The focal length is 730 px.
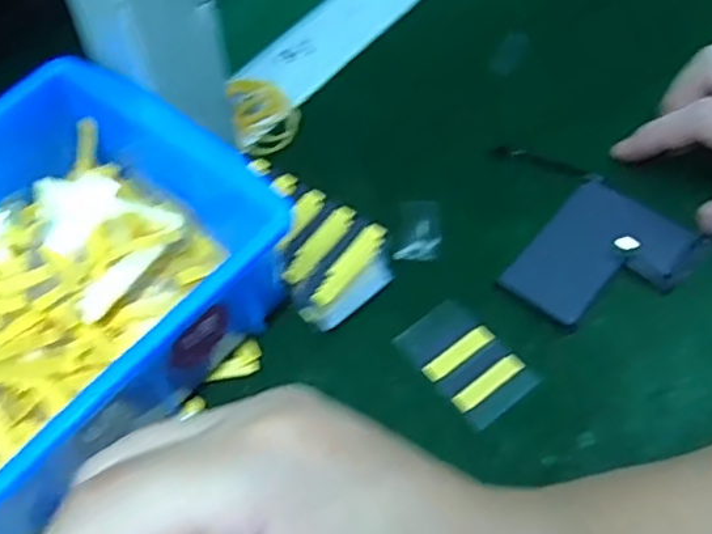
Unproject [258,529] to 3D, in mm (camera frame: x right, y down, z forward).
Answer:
(-18, 48, 132)

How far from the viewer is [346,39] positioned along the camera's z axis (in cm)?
41.2

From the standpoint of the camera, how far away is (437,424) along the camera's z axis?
0.926 ft

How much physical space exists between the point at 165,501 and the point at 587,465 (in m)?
0.188

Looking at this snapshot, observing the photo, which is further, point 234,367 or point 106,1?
point 234,367

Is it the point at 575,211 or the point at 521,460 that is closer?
the point at 521,460

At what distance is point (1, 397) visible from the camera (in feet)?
0.853

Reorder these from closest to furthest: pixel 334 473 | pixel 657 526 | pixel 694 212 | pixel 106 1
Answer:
pixel 334 473 → pixel 657 526 → pixel 106 1 → pixel 694 212

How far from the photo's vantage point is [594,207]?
33.7 centimetres

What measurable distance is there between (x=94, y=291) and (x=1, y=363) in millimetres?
42

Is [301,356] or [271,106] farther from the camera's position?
[271,106]

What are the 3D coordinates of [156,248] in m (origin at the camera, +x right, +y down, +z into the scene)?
(-0.081, -0.008, 0.293)

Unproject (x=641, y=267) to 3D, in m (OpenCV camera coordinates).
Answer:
(0.122, 0.000, 0.319)

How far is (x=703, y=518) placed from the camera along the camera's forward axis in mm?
165

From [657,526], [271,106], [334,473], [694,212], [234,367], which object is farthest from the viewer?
[271,106]

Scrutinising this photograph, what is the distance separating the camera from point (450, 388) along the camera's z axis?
292 millimetres

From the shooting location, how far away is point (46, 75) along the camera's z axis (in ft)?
0.976

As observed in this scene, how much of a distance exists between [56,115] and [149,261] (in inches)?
3.16

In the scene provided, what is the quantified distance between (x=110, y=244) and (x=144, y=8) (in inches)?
3.80

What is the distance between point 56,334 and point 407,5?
276 millimetres

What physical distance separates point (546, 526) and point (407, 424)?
123mm

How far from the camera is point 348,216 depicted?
32.5cm

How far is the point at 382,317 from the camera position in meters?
0.307
